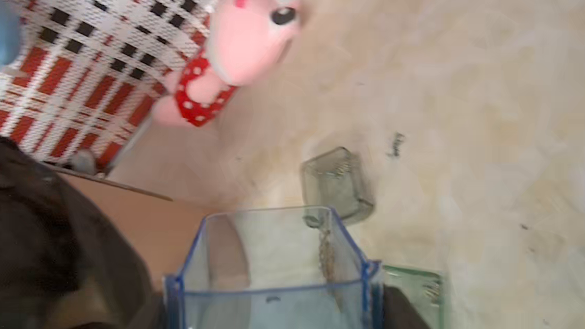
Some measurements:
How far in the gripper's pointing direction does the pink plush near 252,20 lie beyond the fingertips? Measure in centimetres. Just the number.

30.7

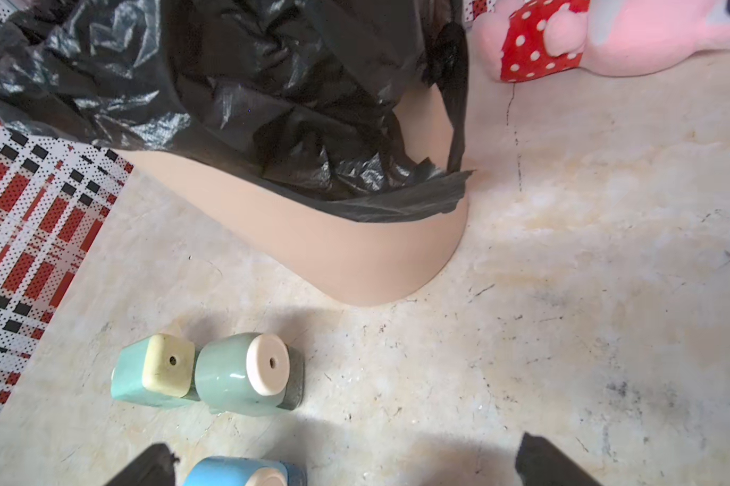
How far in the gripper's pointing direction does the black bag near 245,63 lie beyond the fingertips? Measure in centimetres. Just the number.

9.8

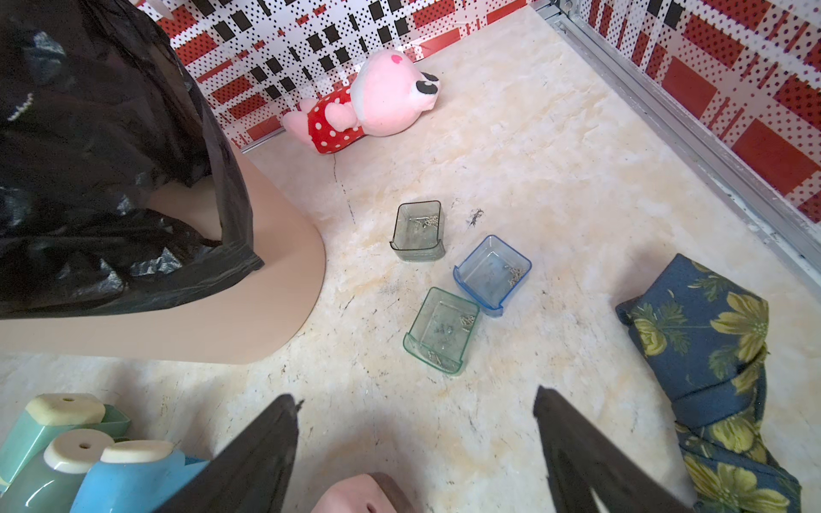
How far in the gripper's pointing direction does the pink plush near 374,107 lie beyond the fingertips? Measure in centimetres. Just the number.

32.8

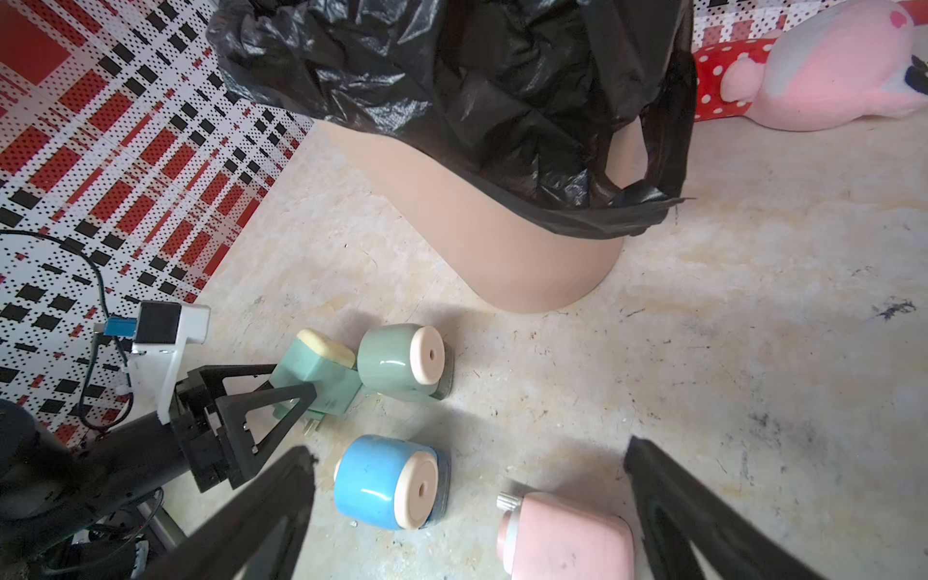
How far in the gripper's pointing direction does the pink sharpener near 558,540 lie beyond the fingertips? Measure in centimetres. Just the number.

4.6

